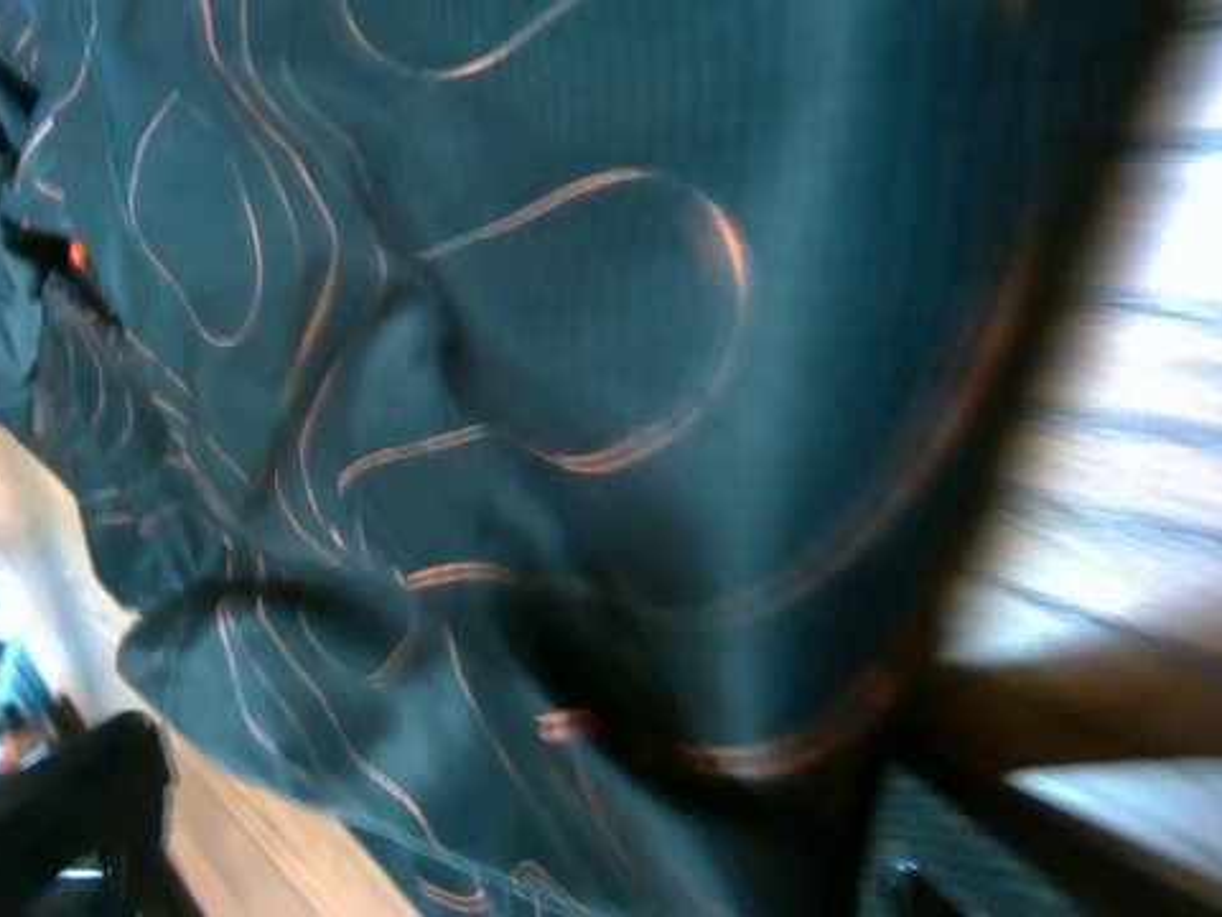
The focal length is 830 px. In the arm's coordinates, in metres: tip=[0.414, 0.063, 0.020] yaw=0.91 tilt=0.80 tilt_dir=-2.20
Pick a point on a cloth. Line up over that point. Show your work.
Cloth: at (675, 492)
Going straight down, the gripper lands at: (600, 684)
Error right in the picture ~ 0.007 m
Error up in the picture ~ 0.030 m
Picture right, in the arm's axes = (cos(yaw), sin(yaw)) = (cos(0.91), sin(0.91)) = (0.614, 0.790)
Picture up, in the arm's axes = (-sin(yaw), cos(yaw)) = (-0.790, 0.614)
Move = error right * picture right + error up * picture up = 0.007 * (0.614, 0.790) + 0.030 * (-0.790, 0.614) = (-0.019, 0.024) m
Goal = tip + move = (0.414, 0.063) + (-0.019, 0.024) = (0.395, 0.087) m
Length of the move = sqrt((-0.019)**2 + 0.024**2) = 0.031 m
Lined up to begin with (within 0.02 m)? 0.031 >= 0.02, so no
